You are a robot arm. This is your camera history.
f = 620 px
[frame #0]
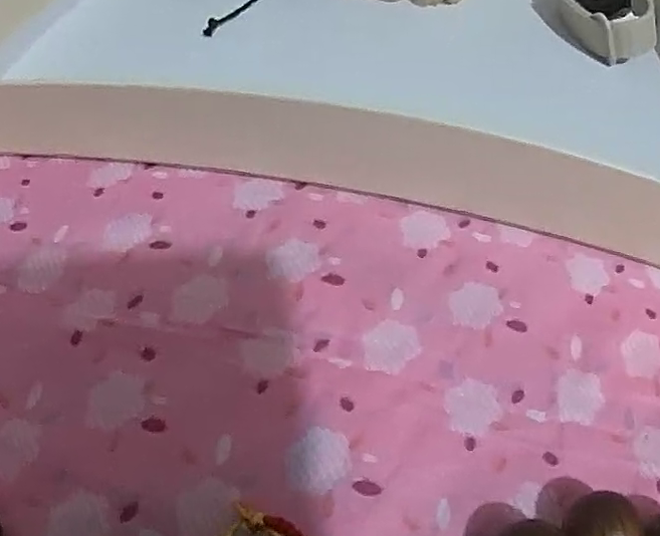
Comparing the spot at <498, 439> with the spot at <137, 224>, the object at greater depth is the spot at <137, 224>.
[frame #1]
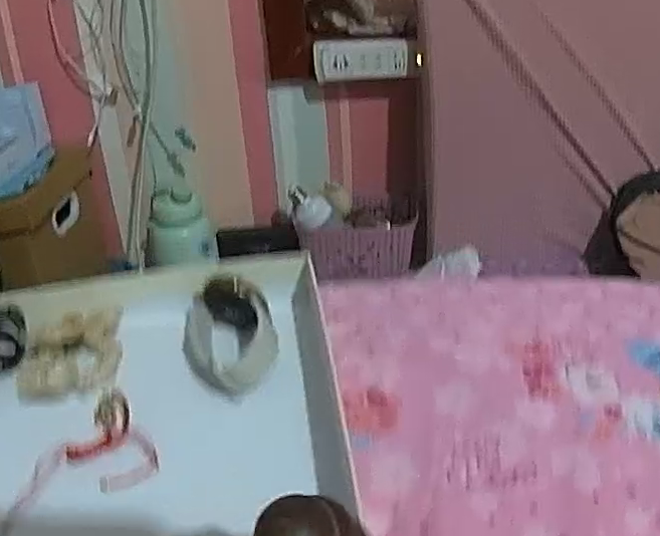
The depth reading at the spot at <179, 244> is 97.9 cm.
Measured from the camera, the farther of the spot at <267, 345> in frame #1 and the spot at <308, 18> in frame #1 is the spot at <308, 18> in frame #1.
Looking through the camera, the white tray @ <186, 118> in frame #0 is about 18.3 cm away.
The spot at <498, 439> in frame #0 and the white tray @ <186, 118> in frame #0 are 12.7 cm apart.
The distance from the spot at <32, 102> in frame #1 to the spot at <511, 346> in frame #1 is 86.5 cm.
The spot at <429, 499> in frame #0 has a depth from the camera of 12.8 cm.
